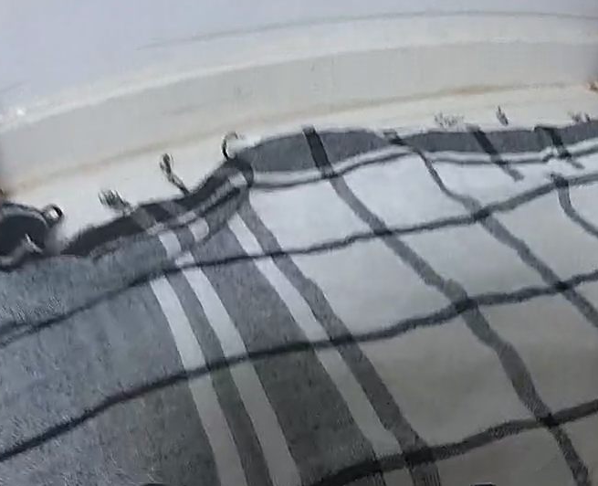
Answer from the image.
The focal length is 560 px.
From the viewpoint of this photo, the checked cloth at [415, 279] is 24.0 centimeters away.
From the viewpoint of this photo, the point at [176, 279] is 24.5 centimeters away.
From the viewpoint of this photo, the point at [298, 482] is 16.2 centimeters away.
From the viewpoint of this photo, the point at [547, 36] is 42.7 centimeters away.
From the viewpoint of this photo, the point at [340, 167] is 31.4 centimeters away.
